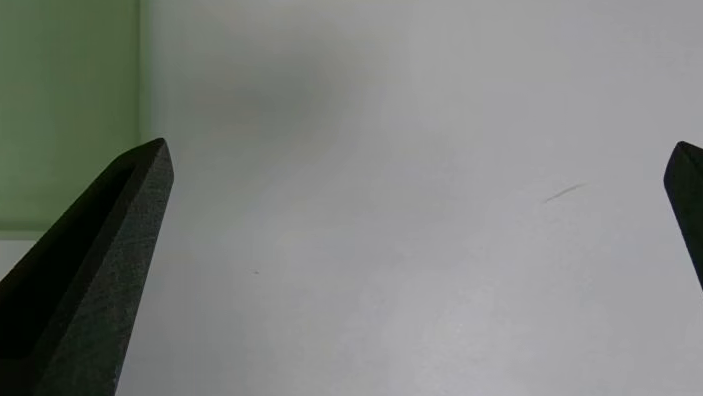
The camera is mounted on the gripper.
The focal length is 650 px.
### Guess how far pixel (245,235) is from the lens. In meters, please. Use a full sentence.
From where the picture was taken, pixel (245,235) is about 0.305m away.

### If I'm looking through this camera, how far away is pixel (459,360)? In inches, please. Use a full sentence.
The depth of pixel (459,360) is 12.3in.

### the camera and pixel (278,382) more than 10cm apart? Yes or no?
yes

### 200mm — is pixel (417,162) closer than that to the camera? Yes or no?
no

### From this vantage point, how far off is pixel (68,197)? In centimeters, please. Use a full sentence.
Measured from the camera, pixel (68,197) is 29.8cm away.

